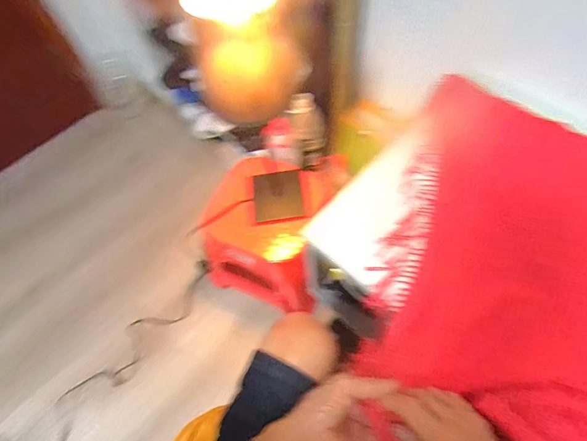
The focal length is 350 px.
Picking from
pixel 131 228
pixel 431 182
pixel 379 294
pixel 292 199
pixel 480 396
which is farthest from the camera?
pixel 131 228

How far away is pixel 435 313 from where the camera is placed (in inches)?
18.52

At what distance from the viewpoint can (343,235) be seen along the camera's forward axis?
21.43 inches

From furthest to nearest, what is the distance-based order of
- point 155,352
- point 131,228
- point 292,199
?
point 131,228, point 155,352, point 292,199

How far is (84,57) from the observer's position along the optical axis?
1213mm

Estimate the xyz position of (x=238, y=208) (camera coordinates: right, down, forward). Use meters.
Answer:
(-0.127, -0.028, 0.814)

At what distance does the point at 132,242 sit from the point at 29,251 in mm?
291

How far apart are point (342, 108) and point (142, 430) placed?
3.063 feet

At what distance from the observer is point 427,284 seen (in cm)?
49.3

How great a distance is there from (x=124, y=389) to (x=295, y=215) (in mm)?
595

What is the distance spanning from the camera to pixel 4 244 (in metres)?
1.023

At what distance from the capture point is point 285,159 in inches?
37.18

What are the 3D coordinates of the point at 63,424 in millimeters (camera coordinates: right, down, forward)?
(-538, 478, 817)

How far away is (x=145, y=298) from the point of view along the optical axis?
38.21 inches

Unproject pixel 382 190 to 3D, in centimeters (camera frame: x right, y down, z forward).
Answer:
(14.7, -4.9, 57.5)

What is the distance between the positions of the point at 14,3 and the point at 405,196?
4.025ft

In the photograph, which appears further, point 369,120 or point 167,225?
point 167,225

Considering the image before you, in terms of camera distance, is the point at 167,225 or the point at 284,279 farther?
the point at 167,225

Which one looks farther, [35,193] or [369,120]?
[35,193]

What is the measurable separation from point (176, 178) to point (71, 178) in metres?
0.355

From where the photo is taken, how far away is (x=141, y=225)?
3.774 ft

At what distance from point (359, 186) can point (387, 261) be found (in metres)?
0.135

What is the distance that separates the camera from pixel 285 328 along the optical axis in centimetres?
49.0
